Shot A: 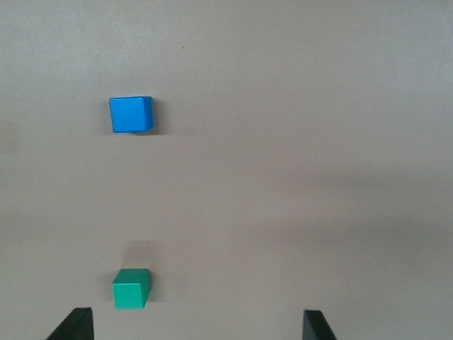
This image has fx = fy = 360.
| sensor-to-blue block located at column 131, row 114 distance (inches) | 20 |
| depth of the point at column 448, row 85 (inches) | 21 |
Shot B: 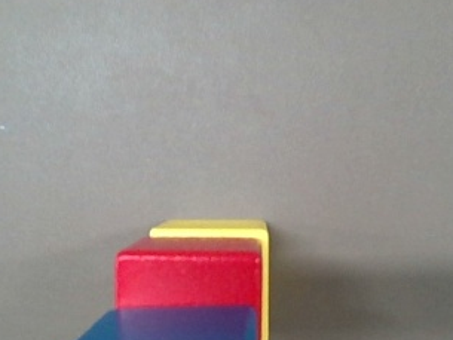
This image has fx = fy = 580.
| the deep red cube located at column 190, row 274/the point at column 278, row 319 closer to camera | deep red cube located at column 190, row 274 |
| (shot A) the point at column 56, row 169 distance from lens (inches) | 23 |
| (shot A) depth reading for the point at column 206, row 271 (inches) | 24 |
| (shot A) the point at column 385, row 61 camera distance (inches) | 21 |
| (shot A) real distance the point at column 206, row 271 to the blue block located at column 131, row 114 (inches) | 12 |
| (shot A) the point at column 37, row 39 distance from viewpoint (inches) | 21 |
